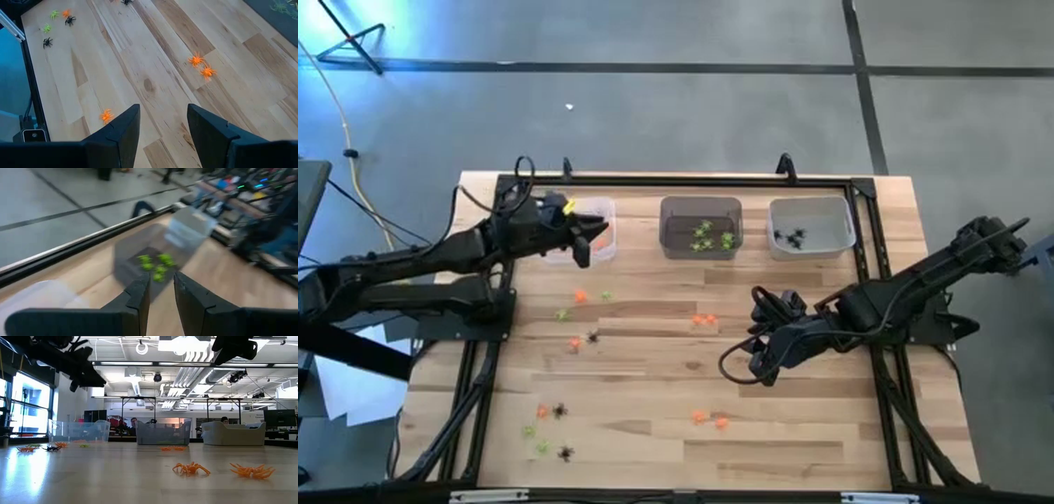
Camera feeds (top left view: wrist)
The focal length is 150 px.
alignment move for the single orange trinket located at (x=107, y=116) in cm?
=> 10.4 centimetres to the left, 11.8 centimetres down.
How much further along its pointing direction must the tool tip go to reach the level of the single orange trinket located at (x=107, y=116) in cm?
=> 17.6 centimetres.
